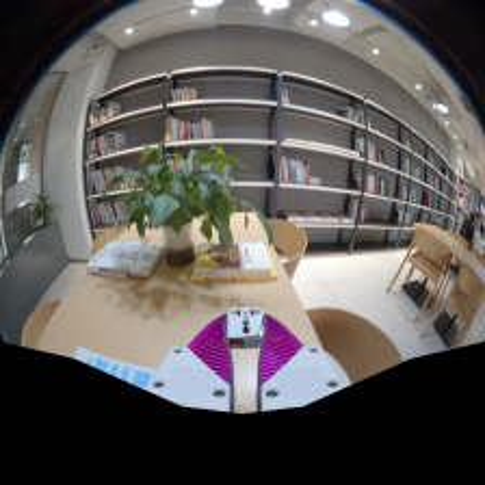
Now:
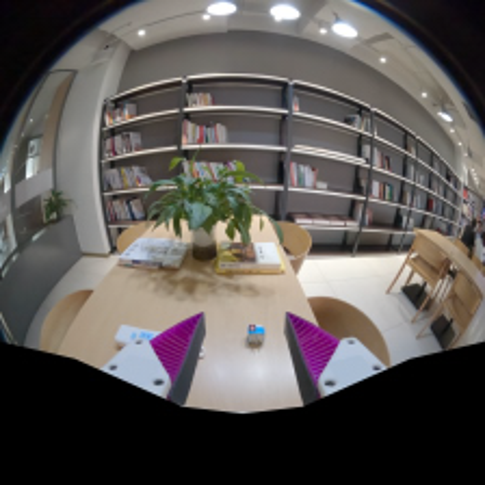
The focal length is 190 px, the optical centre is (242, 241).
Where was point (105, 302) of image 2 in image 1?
[69, 315]
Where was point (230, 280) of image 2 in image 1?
[209, 291]
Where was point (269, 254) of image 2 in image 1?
[257, 257]
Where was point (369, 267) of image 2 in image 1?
[366, 265]
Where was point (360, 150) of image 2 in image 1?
[354, 143]
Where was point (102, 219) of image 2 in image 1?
[87, 223]
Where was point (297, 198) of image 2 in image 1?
[289, 194]
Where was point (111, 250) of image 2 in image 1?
hidden
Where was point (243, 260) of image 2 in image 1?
[224, 266]
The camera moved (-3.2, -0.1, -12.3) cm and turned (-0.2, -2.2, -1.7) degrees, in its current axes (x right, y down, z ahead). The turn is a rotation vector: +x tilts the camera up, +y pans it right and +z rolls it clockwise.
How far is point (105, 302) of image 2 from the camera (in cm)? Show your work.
Match in image 1: (69, 315)
Lens distortion: too large to triangulate
Depth: about 43.3 cm
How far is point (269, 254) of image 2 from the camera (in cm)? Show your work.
Match in image 1: (257, 257)
Lens distortion: small
Without the rotation = (257, 257) rotated by (0.2, 2.2, 1.7) degrees = (264, 257)
Parallax in x = 264 - 269 = -5 px, too small to triangulate
Depth: about 66.7 cm
